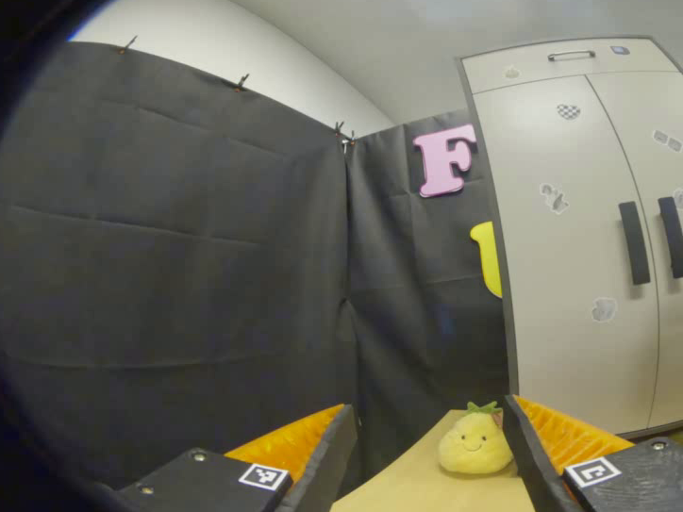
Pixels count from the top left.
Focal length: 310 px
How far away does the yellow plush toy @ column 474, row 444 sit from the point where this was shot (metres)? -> About 0.502 metres.
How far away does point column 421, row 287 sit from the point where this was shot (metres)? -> About 1.087 metres.
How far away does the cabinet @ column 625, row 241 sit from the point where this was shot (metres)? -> About 0.314 metres.
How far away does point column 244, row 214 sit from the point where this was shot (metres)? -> About 0.939 metres.
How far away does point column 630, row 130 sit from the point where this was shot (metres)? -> About 0.298 metres.
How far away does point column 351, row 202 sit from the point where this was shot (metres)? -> About 1.301 metres.
